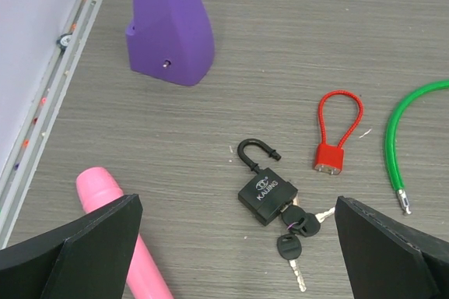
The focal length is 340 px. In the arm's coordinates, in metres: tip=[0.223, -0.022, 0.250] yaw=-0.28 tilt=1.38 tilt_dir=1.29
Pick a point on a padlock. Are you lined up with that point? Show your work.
Padlock: pixel (267, 193)
Going straight down, the gripper lands at: (233, 290)
Offset right in the image ≈ 0.037 m
Offset up in the image ≈ 0.102 m
Image right, in the arm's axes = (cos(yaw), sin(yaw)) = (cos(-0.28), sin(-0.28)) = (0.961, -0.276)
Image up, in the arm's axes = (-sin(yaw), cos(yaw)) = (0.276, 0.961)
Move = offset right × image right + offset up × image up = 0.037 × (0.961, -0.276) + 0.102 × (0.276, 0.961) = (0.064, 0.088) m
Target = tip + move = (0.223, -0.022) + (0.064, 0.088) = (0.287, 0.066) m
Distance to move = √(0.064² + 0.088²) = 0.109 m
Lined up (within 0.02 m)? 0.109 ≥ 0.02, so no
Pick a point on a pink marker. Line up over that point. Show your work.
Pink marker: pixel (98, 188)
Going straight down, the gripper lands at: (233, 290)
Offset right in the image ≈ -0.151 m
Offset up in the image ≈ 0.098 m
Image right, in the arm's axes = (cos(yaw), sin(yaw)) = (cos(-0.28), sin(-0.28)) = (0.961, -0.276)
Image up, in the arm's axes = (-sin(yaw), cos(yaw)) = (0.276, 0.961)
Move = offset right × image right + offset up × image up = -0.151 × (0.961, -0.276) + 0.098 × (0.276, 0.961) = (-0.118, 0.136) m
Target = tip + move = (0.223, -0.022) + (-0.118, 0.136) = (0.105, 0.114) m
Distance to move = √((-0.118)² + 0.136²) = 0.180 m
Lined up to begin with (within 0.02 m)? 0.180 ≥ 0.02, so no
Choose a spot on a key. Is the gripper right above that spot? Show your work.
Key: pixel (288, 244)
Going straight down, the gripper lands at: (233, 290)
Offset right in the image ≈ 0.062 m
Offset up in the image ≈ 0.049 m
Image right, in the arm's axes = (cos(yaw), sin(yaw)) = (cos(-0.28), sin(-0.28)) = (0.961, -0.276)
Image up, in the arm's axes = (-sin(yaw), cos(yaw)) = (0.276, 0.961)
Move = offset right × image right + offset up × image up = 0.062 × (0.961, -0.276) + 0.049 × (0.276, 0.961) = (0.073, 0.030) m
Target = tip + move = (0.223, -0.022) + (0.073, 0.030) = (0.296, 0.008) m
Distance to move = √(0.073² + 0.030²) = 0.079 m
Lined up (within 0.02 m)? 0.079 ≥ 0.02, so no
